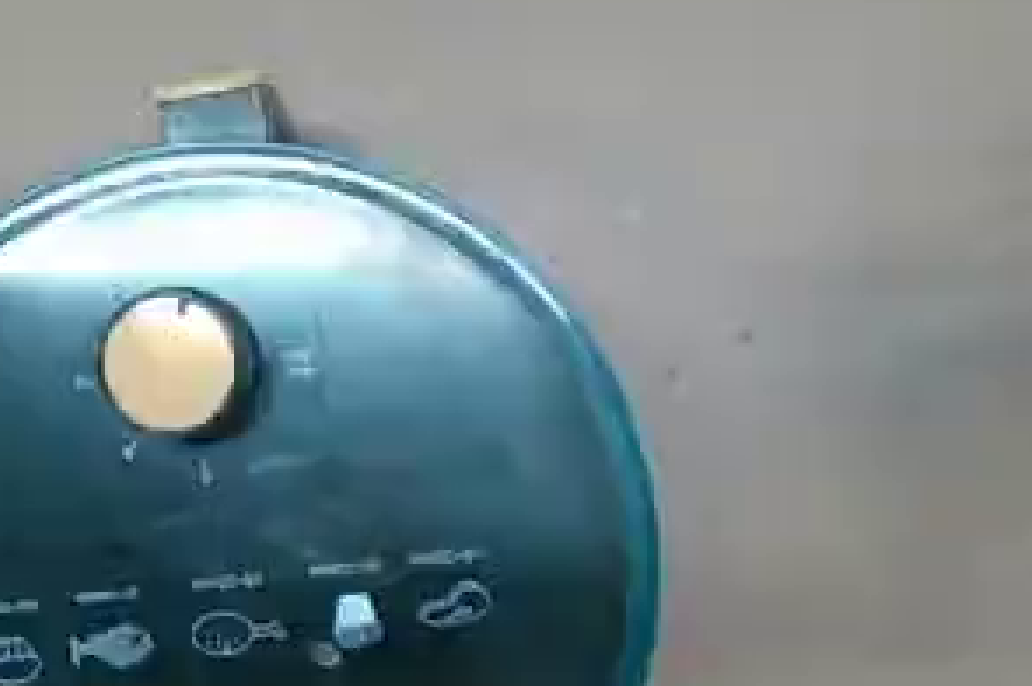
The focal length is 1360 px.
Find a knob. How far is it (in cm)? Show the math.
Position in the image: (180, 358)
Edge pixels: (103, 364), (250, 364)
Apparent size = 250 − 103 = 147 px
Actual size ≈ 3.3 cm
Depth = focal length × actual size ÷ apparent size = 1360 × 3.3 ÷ 147 = 30.5 cm
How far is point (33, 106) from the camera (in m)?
0.580
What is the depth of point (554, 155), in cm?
57.4
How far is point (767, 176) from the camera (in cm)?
57.2
